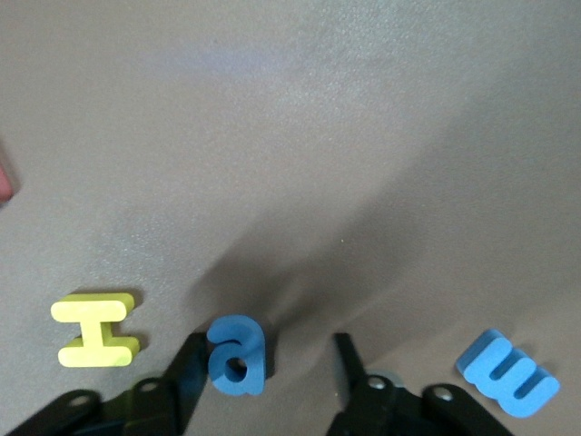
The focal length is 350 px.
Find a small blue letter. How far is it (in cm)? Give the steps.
Pixel: (237, 335)
Edge pixels: (235, 315), (237, 395)
Size in pixels = √((237 - 235)² + (395 - 315)²) = 80 px
Real size ≈ 3.5 cm
Depth = focal length · real size / size in pixels = 350 · 3.5 / 80 = 15.3 cm
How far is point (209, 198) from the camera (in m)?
0.145
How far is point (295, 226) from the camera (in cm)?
14.6
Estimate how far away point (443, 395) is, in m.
0.103
